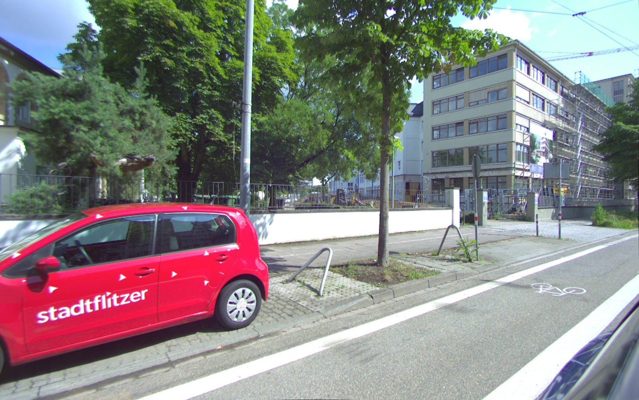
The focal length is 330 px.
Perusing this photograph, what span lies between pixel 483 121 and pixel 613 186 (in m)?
49.6

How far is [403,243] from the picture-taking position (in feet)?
34.5

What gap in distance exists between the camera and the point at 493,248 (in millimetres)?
10232

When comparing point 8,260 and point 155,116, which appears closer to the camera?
point 8,260

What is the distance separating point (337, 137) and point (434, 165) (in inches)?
1398

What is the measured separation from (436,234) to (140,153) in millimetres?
11236

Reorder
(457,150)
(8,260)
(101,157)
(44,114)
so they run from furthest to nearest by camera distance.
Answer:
(457,150), (44,114), (101,157), (8,260)

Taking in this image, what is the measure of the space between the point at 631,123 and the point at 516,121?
18.1m

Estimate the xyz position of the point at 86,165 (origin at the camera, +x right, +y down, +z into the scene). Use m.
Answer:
(-7.17, -0.94, 10.37)

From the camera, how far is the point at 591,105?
5994cm

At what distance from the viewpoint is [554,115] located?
51034 mm

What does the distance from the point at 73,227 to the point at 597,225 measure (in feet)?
84.8

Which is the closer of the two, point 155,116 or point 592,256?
point 592,256

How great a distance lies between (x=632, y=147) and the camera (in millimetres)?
25501

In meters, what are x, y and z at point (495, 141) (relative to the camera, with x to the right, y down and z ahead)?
(23.97, -6.98, 44.00)

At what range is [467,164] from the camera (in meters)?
46.9

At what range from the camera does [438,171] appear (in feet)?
166

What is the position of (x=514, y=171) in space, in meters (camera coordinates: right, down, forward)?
(25.36, -3.00, 42.15)

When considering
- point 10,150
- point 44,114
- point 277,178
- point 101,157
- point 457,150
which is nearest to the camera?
point 101,157

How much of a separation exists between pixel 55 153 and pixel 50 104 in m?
3.18

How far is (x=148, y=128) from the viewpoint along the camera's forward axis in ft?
42.0

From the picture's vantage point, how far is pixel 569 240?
40.9ft
